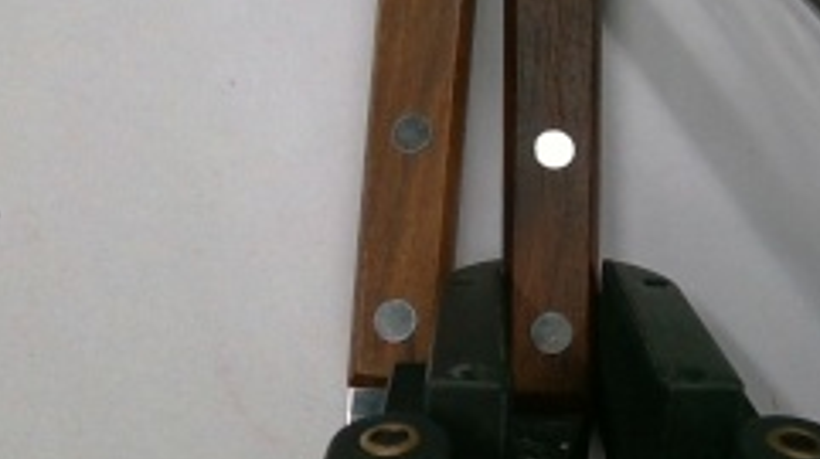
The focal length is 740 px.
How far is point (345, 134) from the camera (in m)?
0.118
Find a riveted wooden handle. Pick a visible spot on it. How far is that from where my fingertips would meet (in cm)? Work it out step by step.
Where the fingertips would meet: at (534, 312), depth ≈ 11.2 cm
Riveted wooden handle: at (392, 260), depth ≈ 10.5 cm
Ahead = object depth − fingertip depth = 10.5 − 11.2 = -0.7 cm
Right of the fingertips ≈ -2.0 cm
Down from the fingertips ≈ -0.8 cm
Distance = √(ahead² + right² + down²) = √((-0.7)² + (-2.0)² + (-0.8)²) = 2.3 cm
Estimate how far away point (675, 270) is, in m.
0.112
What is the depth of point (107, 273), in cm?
11.5
